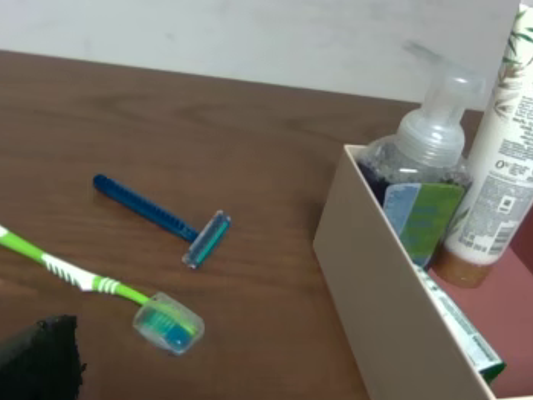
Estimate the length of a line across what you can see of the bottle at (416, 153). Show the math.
Actual size: about 6.6 cm
Endpoints: (381, 138), (471, 178)
Size in the image = sqrt((471 - 381)^2 + (178 - 138)^2) = 98 px
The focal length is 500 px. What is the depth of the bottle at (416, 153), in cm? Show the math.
Depth = focal length * actual size / size in the image = 500 * 6.6 / 98 = 33.7 cm
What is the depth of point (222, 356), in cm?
28.5
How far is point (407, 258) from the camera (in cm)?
24.9
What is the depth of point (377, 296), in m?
0.28
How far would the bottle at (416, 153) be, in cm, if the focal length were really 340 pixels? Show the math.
Depth = focal length * actual size / size in the image = 340 * 6.6 / 98 = 22.9 cm
